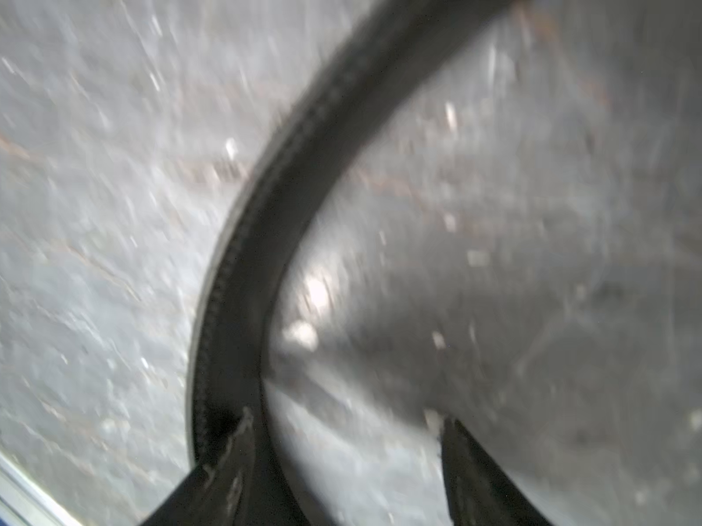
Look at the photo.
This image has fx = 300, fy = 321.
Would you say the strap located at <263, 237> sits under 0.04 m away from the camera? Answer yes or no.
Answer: No.
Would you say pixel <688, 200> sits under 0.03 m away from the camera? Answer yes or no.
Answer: No.
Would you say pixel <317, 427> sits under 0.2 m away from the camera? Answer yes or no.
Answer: Yes.
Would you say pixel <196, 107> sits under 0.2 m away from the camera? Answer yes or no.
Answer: Yes.
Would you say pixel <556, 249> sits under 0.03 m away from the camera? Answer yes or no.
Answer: No.
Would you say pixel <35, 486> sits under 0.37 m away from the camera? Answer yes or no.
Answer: Yes.
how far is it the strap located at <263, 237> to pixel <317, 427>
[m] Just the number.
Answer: 0.068
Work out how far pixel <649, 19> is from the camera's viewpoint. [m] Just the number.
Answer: 0.061
